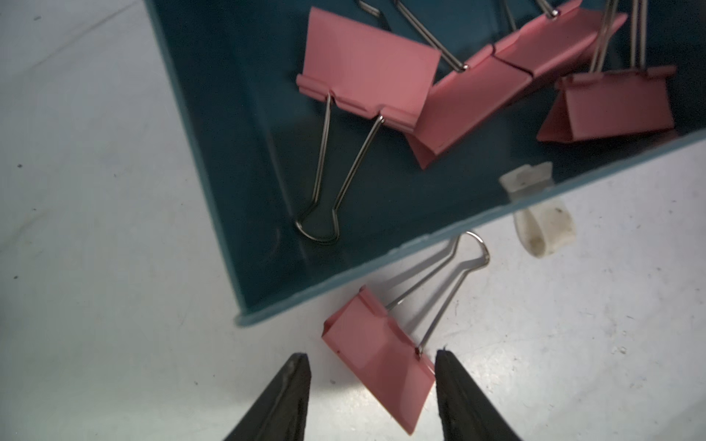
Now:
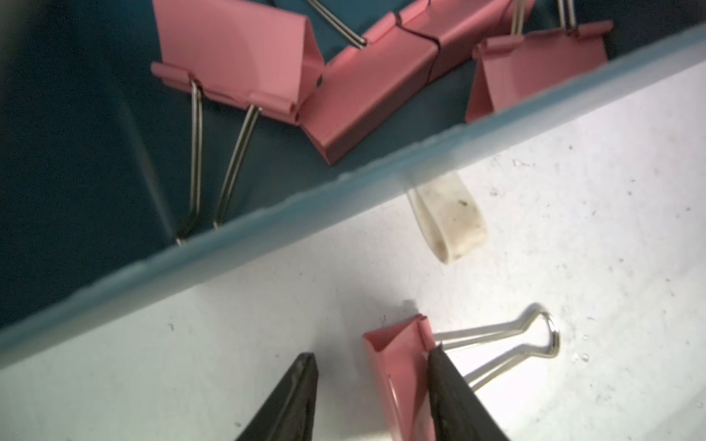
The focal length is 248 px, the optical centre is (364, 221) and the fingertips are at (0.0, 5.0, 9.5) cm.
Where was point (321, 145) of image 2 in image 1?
[433, 153]
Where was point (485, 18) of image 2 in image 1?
[573, 56]
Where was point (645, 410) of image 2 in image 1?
[671, 399]
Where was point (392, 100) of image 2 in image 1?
[485, 120]
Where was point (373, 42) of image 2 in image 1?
[471, 68]
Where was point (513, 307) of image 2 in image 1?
[565, 302]
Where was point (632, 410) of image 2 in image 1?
[660, 398]
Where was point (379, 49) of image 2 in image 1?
[475, 74]
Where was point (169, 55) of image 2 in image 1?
[311, 70]
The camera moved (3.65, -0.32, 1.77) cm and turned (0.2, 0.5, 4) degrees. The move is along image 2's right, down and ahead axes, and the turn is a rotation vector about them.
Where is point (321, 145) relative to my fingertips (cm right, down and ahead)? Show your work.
In image 1: (433, 153)
Lens distortion: small
With the camera's turn undone = (433, 153) rotated by (-0.2, -0.5, -4) degrees = (426, 150)
Parallax in x = 426 - 321 = 105 px
Pixels from centre = 426 - 364 = 62 px
Depth = (focal length * move right - pixels from centre * move ahead) / parallax = (248 * 3.65 - 62 * 1.77) / 105 = (905.2 - 109.74) / 105 = 795.46 / 105 = 7.6 cm
Right of the camera = (x - centre x) * depth / focal length = (321 - 364) * 7.6 / 248 = -1.3 cm
Down from the camera = (y - centre y) * depth / focal length = (145 - 221) * 7.6 / 248 = -2.3 cm
Offset = (right, down, depth) - fingertips = (-1.3, -2.3, 7.6) - (0.0, 5.0, 9.5) = (-1.3, -7.3, -1.9) cm
Between the fingers? no
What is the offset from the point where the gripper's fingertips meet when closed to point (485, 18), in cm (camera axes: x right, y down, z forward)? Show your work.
In image 1: (573, 56)
Lens distortion: small
With the camera's turn undone = (573, 56) rotated by (-0.2, -0.5, -4) degrees = (557, 44)
Parallax in x = 557 - 485 = 72 px
Pixels from centre = 557 - 364 = 193 px
Depth = (focal length * move right - pixels from centre * move ahead) / parallax = (248 * 3.65 - 193 * 1.77) / 72 = (905.2 - 341.61) / 72 = 563.59 / 72 = 7.8 cm
Right of the camera: about 3.8 cm
Down from the camera: about -6.0 cm
Offset = (right, down, depth) - fingertips = (3.8, -6.0, 7.8) - (0.0, 5.0, 9.5) = (3.8, -11.0, -1.7) cm
Between the fingers? no
